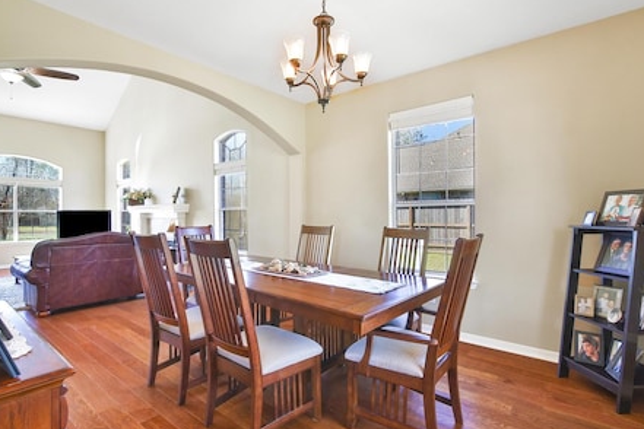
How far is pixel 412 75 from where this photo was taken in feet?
11.9

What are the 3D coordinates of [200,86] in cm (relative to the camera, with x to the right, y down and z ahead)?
(-120, -126, 344)

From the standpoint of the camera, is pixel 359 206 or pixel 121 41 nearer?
pixel 121 41

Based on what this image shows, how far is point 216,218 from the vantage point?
572 centimetres

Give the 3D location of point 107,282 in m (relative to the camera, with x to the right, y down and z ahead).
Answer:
(-2.64, 0.83, 4.27)

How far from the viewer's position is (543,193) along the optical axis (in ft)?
9.57

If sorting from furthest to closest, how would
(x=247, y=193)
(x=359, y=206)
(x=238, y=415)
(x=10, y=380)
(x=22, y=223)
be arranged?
(x=22, y=223) → (x=247, y=193) → (x=359, y=206) → (x=238, y=415) → (x=10, y=380)

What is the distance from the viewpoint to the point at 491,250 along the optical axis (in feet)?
10.4

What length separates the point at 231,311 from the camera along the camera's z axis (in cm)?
177

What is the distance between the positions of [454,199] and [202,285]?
250cm

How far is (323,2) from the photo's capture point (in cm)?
236

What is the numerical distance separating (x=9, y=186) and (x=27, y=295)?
4563 millimetres

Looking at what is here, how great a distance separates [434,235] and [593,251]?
1.23 metres

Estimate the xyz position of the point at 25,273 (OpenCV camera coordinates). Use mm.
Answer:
(-3321, 658, 3849)

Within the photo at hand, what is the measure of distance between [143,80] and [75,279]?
4709 mm

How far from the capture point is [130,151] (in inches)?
299

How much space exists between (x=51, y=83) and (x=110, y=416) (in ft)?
22.2

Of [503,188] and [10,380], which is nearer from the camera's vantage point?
[10,380]

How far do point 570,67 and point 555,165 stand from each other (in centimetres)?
74

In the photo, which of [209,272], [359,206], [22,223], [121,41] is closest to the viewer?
[209,272]

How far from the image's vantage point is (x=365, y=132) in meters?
3.97

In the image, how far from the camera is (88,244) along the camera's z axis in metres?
4.07
